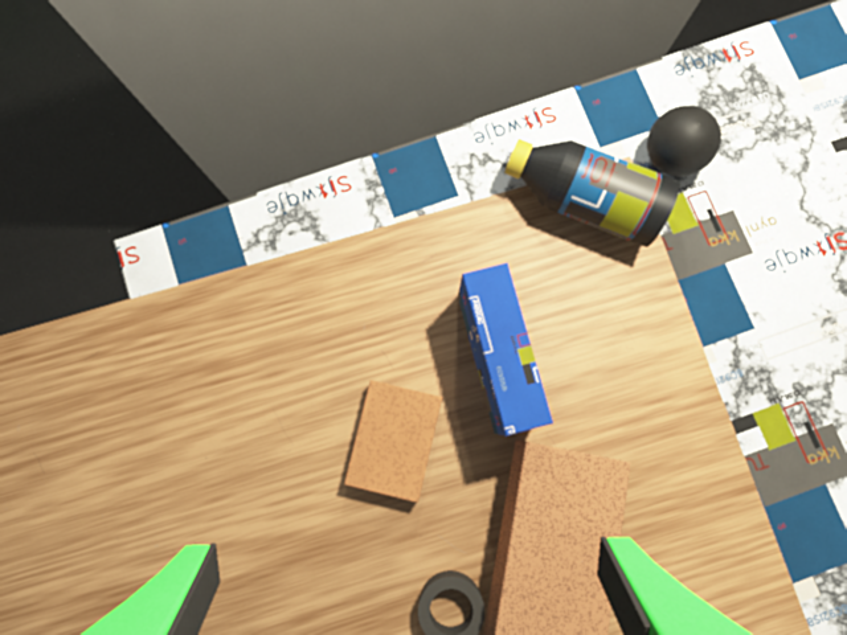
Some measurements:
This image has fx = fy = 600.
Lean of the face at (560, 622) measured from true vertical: 90°
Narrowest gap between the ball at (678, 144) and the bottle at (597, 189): 0.4 in
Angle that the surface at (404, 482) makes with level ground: 0°
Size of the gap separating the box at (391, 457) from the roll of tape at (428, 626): 2.2 in
